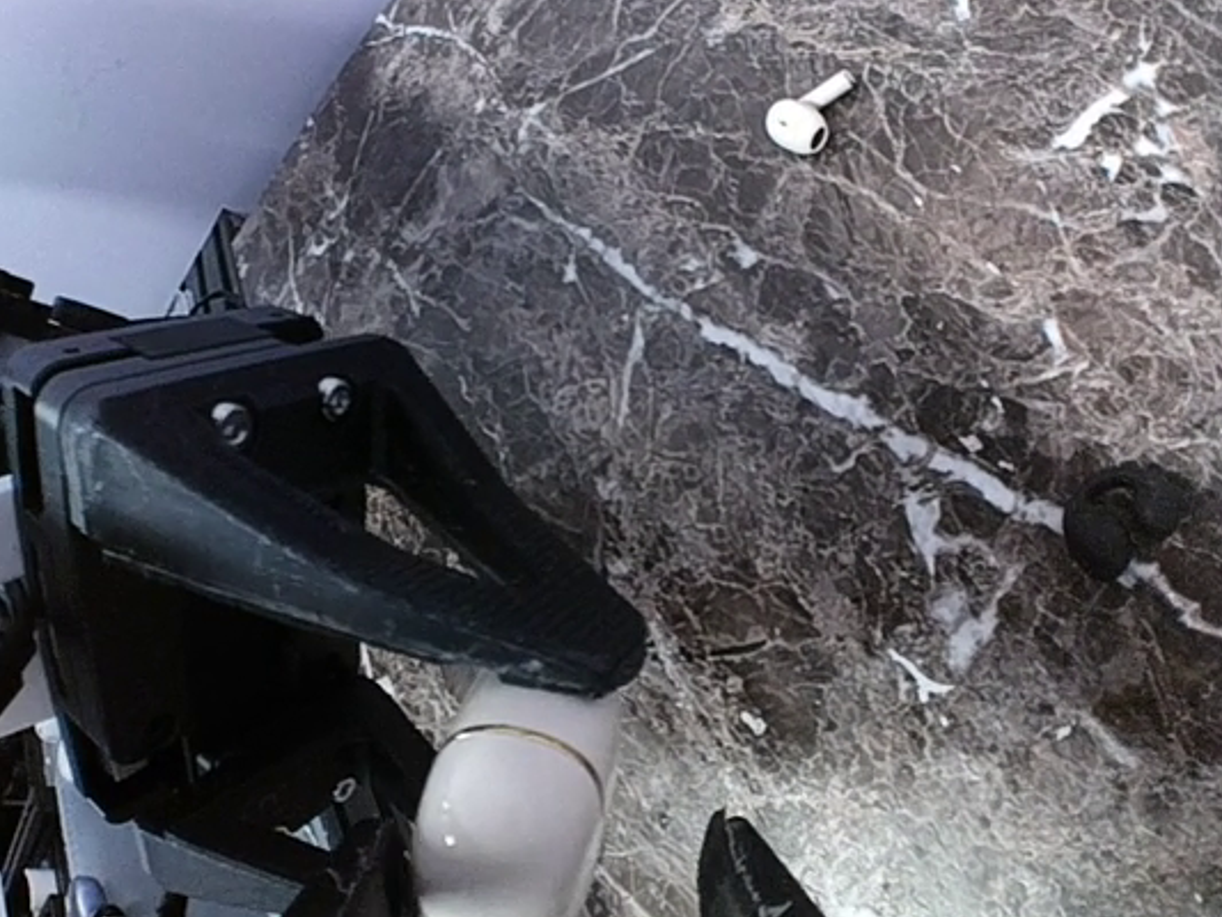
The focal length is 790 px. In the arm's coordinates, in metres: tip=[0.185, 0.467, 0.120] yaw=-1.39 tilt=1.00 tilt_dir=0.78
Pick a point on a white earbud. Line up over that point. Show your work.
White earbud: at (794, 122)
Where the gripper would land: (549, 857)
Error right in the picture ≈ 0.015 m
Error up in the picture ≈ 0.176 m
Picture right, in the arm's axes = (cos(yaw), sin(yaw)) = (cos(-1.39), sin(-1.39)) = (0.180, -0.984)
Picture up, in the arm's axes = (-sin(yaw), cos(yaw)) = (0.984, 0.180)
Move = error right · picture right + error up · picture up = 0.015 · (0.180, -0.984) + 0.176 · (0.984, 0.180) = (0.176, 0.017) m
New position = tip + move = (0.185, 0.467) + (0.176, 0.017) = (0.361, 0.484) m
Distance to move = √(0.176² + 0.017²) = 0.177 m
Lined up already (within 0.02 m)? 0.177 ≥ 0.02, so no
